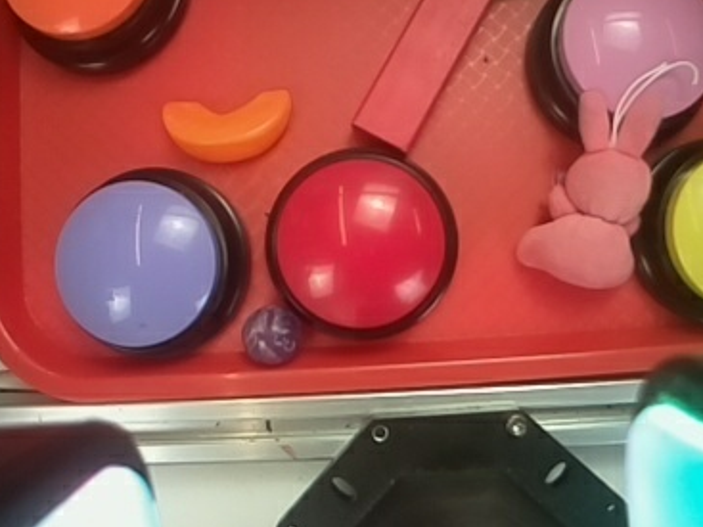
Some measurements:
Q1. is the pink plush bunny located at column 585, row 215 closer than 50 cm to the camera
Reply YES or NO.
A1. YES

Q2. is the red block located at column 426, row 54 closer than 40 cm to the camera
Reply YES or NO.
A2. YES

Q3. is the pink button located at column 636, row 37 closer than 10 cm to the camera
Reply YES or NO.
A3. NO

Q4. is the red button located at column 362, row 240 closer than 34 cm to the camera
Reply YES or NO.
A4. YES

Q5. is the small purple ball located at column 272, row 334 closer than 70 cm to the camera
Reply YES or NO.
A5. YES

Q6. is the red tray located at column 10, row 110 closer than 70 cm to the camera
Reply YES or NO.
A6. YES

